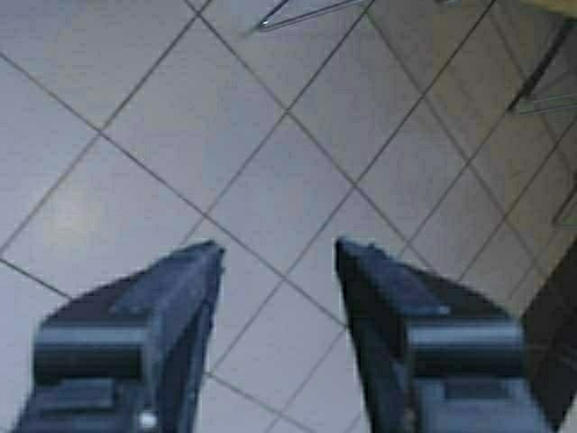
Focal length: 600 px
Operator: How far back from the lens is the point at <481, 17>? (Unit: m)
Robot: 1.55 metres
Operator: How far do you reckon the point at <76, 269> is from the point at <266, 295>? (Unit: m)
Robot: 0.48 metres
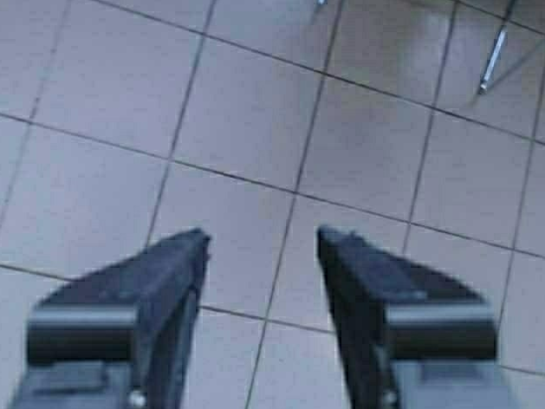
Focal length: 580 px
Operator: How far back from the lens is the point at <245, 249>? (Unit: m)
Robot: 1.33 metres
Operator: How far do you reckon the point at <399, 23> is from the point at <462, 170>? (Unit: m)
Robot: 0.40 metres
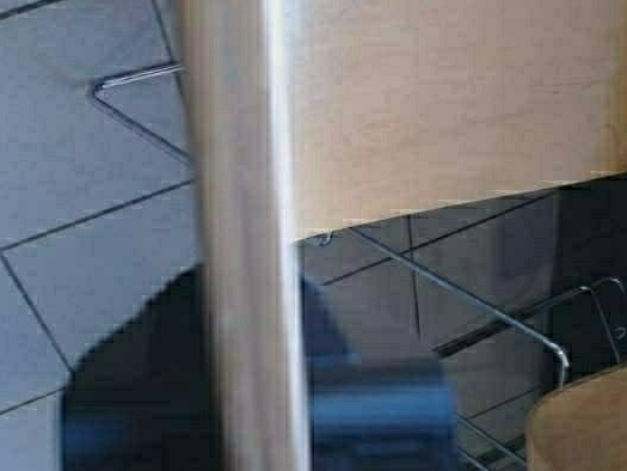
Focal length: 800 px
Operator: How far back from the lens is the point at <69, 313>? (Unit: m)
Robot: 1.14 metres
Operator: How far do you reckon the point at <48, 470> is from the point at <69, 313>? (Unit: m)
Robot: 0.36 metres
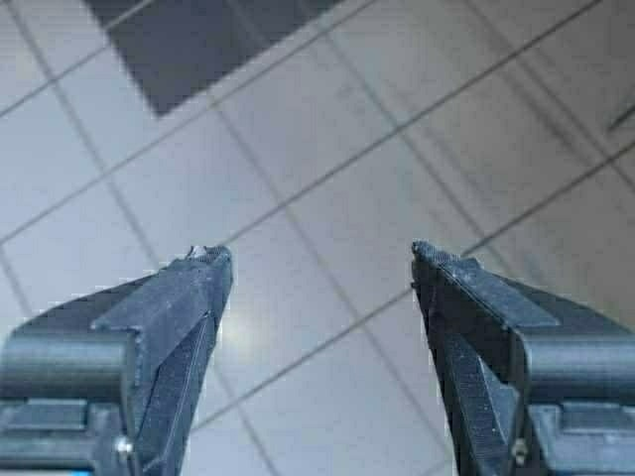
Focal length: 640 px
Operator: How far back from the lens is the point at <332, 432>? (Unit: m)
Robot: 1.19 metres
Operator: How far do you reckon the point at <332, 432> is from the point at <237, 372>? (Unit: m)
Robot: 0.22 metres
